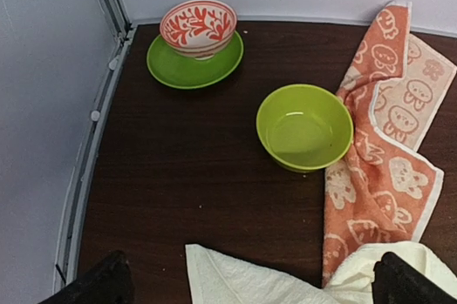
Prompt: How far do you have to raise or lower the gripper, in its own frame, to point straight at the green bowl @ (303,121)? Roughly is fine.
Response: 7 cm down.

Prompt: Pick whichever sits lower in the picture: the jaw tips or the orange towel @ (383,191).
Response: The jaw tips.

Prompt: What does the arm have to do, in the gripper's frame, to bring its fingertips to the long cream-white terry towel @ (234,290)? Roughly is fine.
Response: 2 cm left / 18 cm down / 10 cm forward.

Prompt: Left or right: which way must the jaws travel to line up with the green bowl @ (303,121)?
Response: Right.

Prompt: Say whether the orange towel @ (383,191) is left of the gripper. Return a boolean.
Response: False

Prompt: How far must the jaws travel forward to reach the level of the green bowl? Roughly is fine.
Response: 28 cm.

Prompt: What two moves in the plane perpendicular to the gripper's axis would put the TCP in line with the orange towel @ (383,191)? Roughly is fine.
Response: 16 cm right / 13 cm down.

